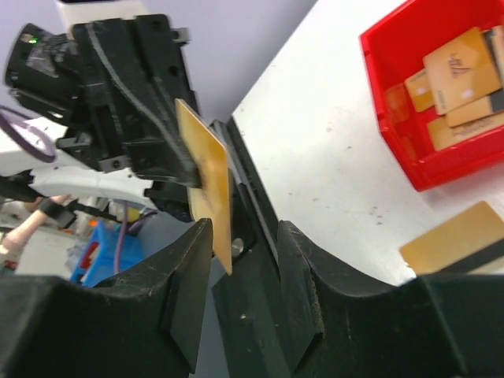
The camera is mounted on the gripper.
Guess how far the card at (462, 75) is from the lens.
305 millimeters
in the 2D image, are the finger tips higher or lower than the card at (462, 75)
Lower
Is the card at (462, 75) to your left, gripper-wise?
Nope
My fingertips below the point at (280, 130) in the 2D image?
Yep
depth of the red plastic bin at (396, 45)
336 millimeters
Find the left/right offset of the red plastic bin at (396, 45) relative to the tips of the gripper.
Right 163 millimeters
